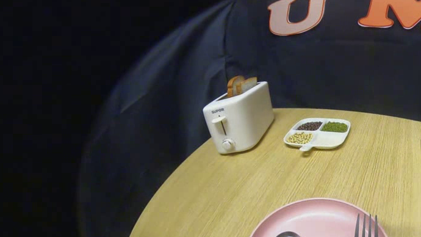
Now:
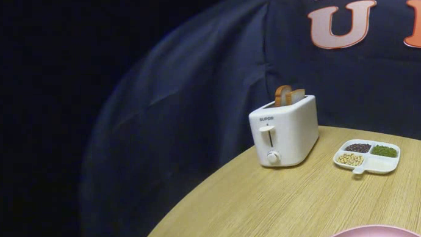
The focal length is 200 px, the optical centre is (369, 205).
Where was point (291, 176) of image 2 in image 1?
[245, 159]
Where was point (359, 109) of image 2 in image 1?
[314, 88]
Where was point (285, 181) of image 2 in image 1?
[239, 165]
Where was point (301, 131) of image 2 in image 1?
[253, 117]
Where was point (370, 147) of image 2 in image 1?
[321, 124]
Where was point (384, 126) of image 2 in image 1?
[339, 103]
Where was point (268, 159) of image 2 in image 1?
[223, 146]
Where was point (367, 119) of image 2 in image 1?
[322, 97]
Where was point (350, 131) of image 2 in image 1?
[305, 111]
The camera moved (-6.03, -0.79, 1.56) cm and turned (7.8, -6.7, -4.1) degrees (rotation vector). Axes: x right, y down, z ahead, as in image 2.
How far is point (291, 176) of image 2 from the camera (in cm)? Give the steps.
Same point in image 1: (245, 159)
Lens distortion: too large to triangulate
Estimated depth: about 43.0 cm
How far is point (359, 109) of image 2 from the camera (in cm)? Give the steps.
Same point in image 1: (314, 88)
Lens distortion: too large to triangulate
Estimated depth: about 68.7 cm
